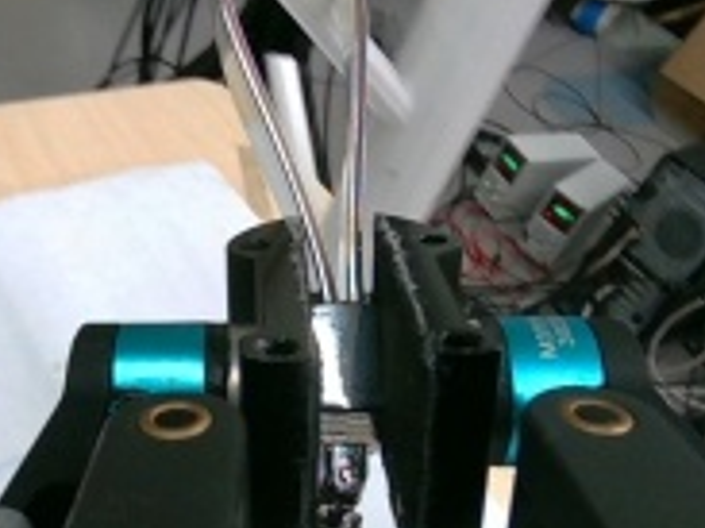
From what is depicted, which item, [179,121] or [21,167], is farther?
[179,121]

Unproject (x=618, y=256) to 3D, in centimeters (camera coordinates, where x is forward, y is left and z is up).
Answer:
(144.9, -43.7, 0.9)

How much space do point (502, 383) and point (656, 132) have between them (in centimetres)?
228.0

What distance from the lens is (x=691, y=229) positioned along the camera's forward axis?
1.35 m

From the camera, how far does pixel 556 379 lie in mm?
90

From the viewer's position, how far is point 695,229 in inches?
52.86

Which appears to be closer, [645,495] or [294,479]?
[645,495]

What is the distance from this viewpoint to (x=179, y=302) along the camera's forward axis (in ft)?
1.21

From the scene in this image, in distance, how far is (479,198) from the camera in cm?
171.9

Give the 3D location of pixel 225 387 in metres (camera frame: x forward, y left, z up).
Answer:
(0.091, 0.014, -0.014)

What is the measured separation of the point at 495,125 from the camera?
6.462 ft

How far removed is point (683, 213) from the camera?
4.436 feet

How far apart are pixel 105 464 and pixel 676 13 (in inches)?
108.63

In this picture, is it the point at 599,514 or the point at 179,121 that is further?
the point at 179,121

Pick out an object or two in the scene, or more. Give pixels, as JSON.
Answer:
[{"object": "shiny wire whisk", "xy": [294, 109]}]

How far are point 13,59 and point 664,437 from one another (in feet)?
5.54

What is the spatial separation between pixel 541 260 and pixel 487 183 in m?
0.20

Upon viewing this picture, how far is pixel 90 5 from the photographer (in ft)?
5.90
